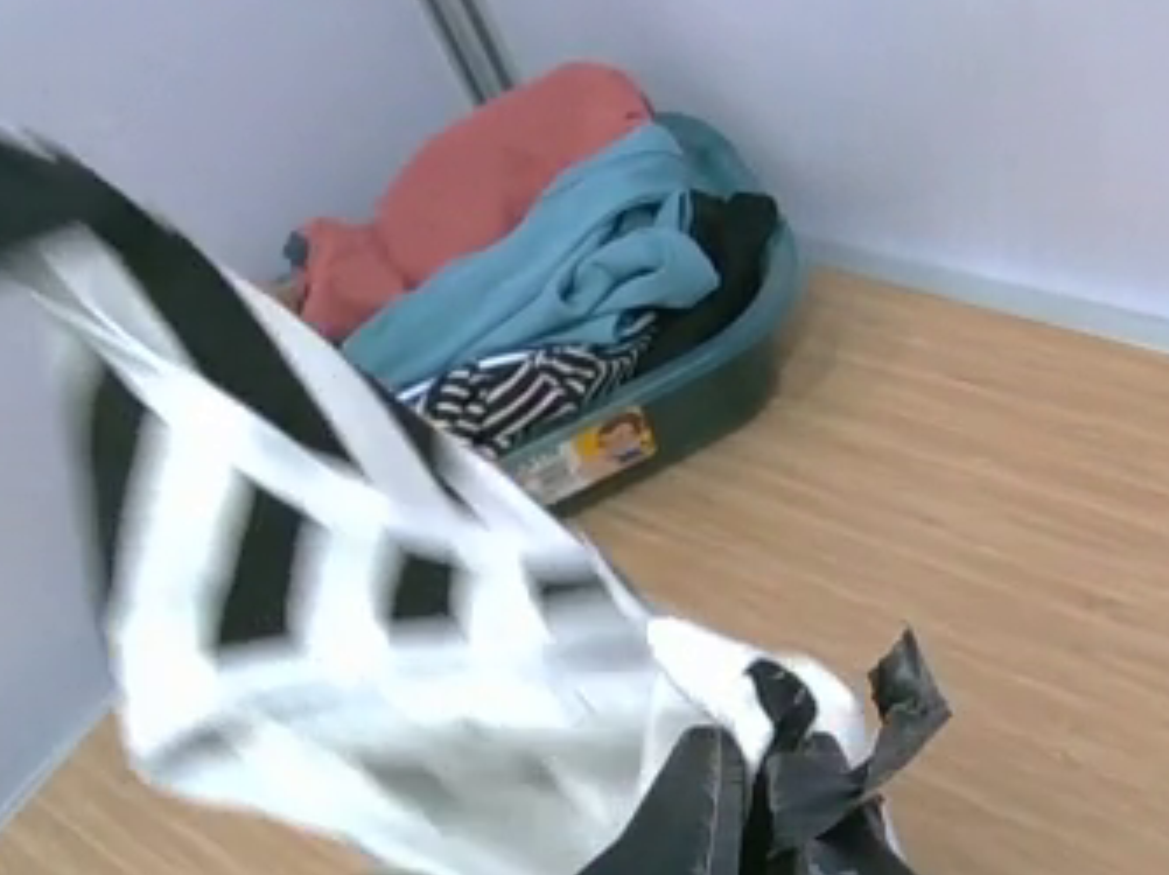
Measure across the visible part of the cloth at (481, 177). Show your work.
Physical size ≈ 22.2 cm
Edge pixels: (307, 294), (627, 81)
Size in the image = √((627 - 307)² + (294 - 81)²) = 384 px
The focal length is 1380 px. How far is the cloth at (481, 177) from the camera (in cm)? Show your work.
Depth = focal length · physical size / size in the image = 1380 · 22.2 / 384 = 79.8 cm
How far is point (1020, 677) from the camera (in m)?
0.646
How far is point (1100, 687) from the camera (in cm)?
63.1
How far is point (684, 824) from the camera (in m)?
0.110
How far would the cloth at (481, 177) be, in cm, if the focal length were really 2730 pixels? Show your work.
Depth = focal length · physical size / size in the image = 2730 · 22.2 / 384 = 157.8 cm
